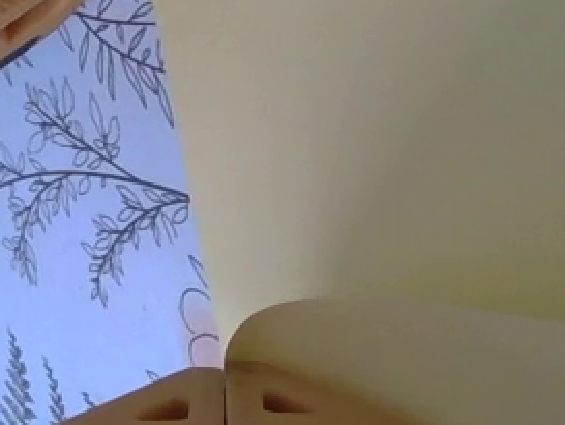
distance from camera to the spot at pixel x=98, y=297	14 centimeters.
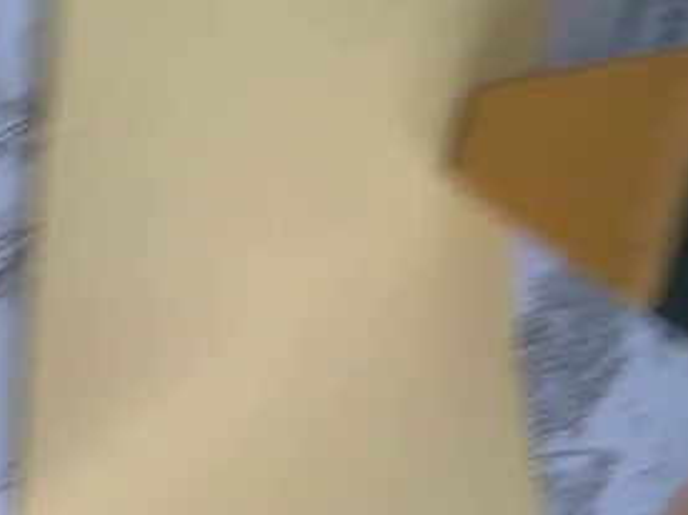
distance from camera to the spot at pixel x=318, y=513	16 centimeters.
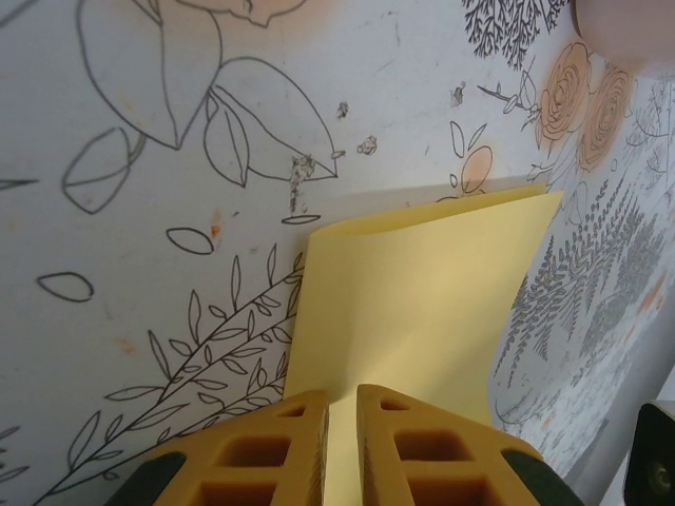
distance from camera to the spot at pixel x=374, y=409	8 centimeters.
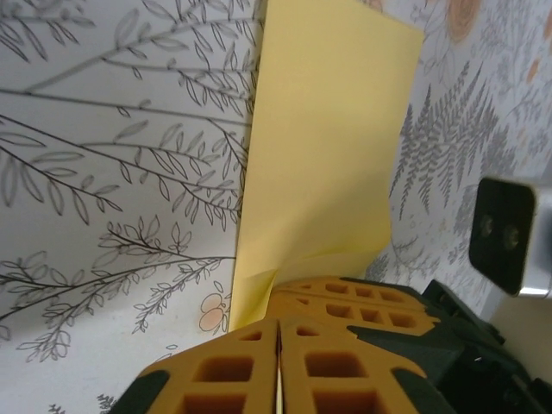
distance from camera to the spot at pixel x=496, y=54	22 centimeters.
